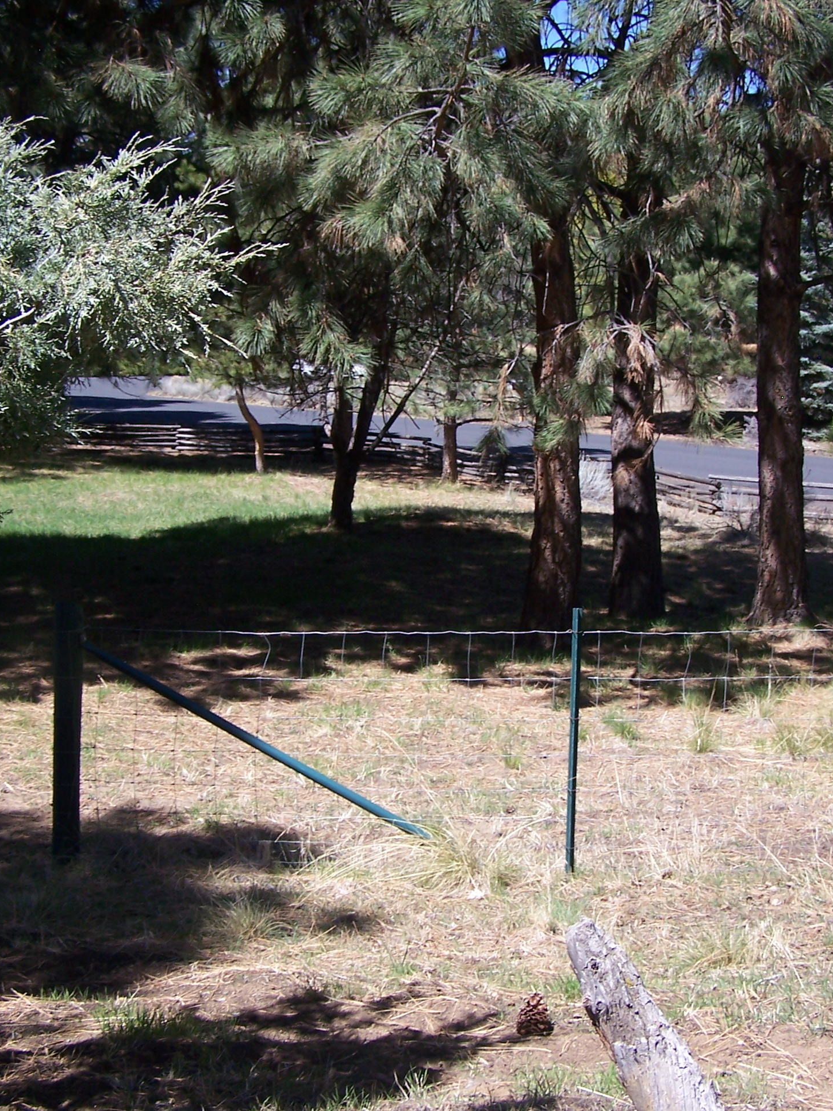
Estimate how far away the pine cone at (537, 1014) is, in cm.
425.0
